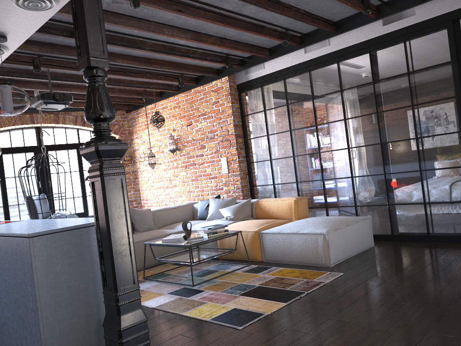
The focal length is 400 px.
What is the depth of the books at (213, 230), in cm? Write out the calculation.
Edge pixels: (202, 232), (227, 229)
Actual span ≈ 27.6 cm
Span in pixels = √((227 − 202)² + (232 − 229)²) = 25 px
Distance = focal length × actual span / span in pixels = 400 × 27.6 / 25 = 441.6 cm
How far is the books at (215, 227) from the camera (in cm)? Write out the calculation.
Edge pixels: (200, 229), (228, 225)
Actual span ≈ 29.6 cm
Span in pixels = √((228 − 200)² + (229 − 225)²) = 28 px
Distance = focal length × actual span / span in pixels = 400 × 29.6 / 28 = 422.9 cm
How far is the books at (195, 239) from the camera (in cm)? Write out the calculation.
Edge pixels: (185, 241), (203, 239)
Actual span ≈ 18.3 cm
Span in pixels = √((203 − 185)² + (241 − 239)²) = 18 px
Distance = focal length × actual span / span in pixels = 400 × 18.3 / 18 = 406.7 cm
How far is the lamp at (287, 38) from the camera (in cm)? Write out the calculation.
Edge pixels: (287, 30), (283, 45)
Actual span ≈ 19.2 cm
Span in pixels = √((287 − 283)² + (45 − 30)²) = 16 px
Distance = focal length × actual span / span in pixels = 400 × 19.2 / 16 = 480.0 cm
